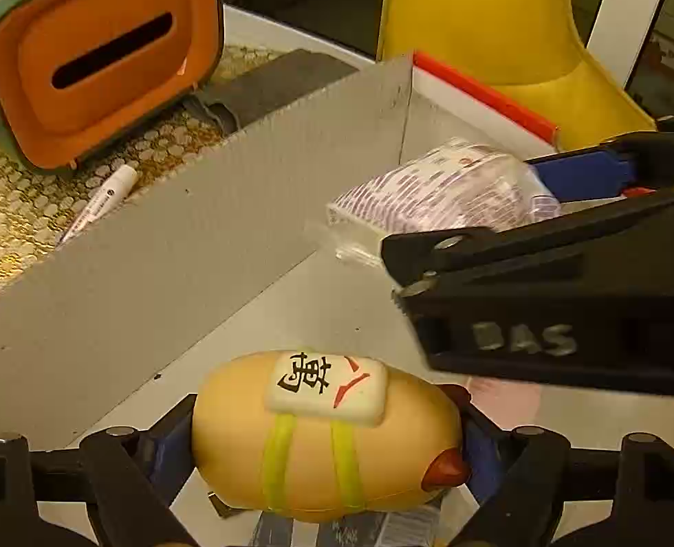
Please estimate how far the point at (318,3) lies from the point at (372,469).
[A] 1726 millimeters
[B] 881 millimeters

A

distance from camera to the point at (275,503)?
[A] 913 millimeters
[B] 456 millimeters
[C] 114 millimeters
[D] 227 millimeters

C

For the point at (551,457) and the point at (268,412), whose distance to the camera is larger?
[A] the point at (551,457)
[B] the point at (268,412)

B

